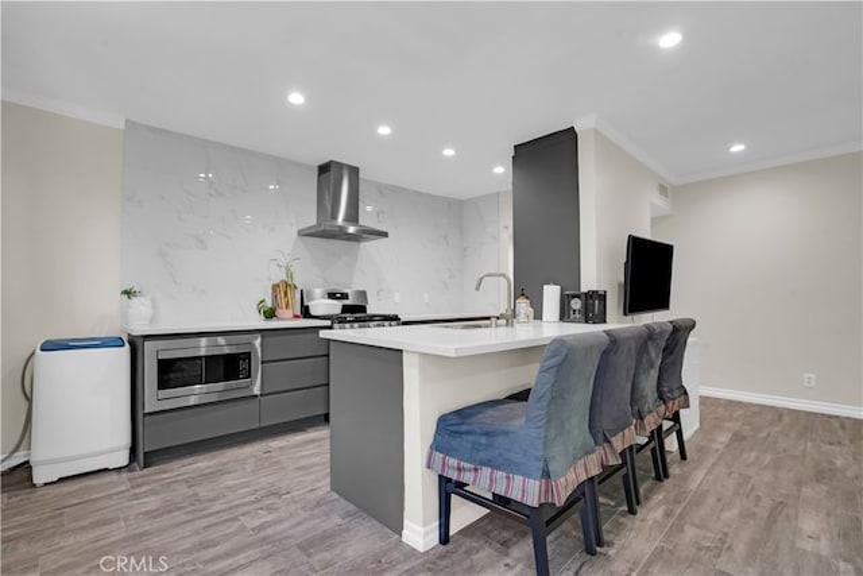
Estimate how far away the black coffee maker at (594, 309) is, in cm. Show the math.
Opposite edges: (595, 289), (595, 324)
Physical span ≈ 24.6 cm
Span in the image = 324 − 289 = 35 px
Focal length ≈ 420 px
Depth = focal length × physical span ÷ span in the image = 420 × 24.6 ÷ 35 = 295.2 cm
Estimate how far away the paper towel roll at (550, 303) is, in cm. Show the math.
Opposite edges: (552, 284), (550, 322)
Physical span ≈ 27.8 cm
Span in the image = √((552 − 550)² + (322 − 284)²) = 38 px
Depth = focal length × physical span ÷ span in the image = 420 × 27.8 ÷ 38 = 307.3 cm
